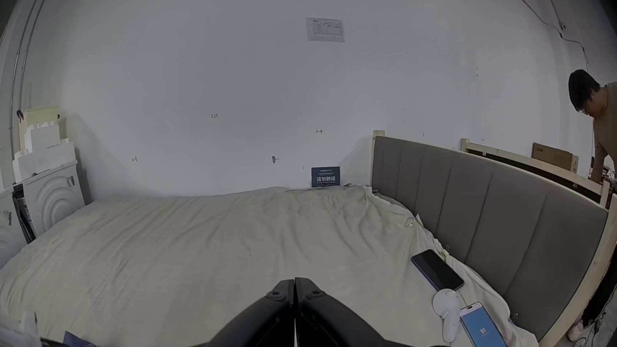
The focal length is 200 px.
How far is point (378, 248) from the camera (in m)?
0.58
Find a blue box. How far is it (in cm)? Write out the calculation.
Location: (323, 175)
Edge pixels: (311, 177), (339, 176)
Apparent size = sqrt((339 - 311)^2 + (177 - 176)^2) = 28 px
Actual size: about 17.4 cm
Depth = focal length * actual size / apparent size = 200 * 17.4 / 28 = 124.3 cm
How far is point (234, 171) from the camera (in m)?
1.20
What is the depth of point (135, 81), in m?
0.94
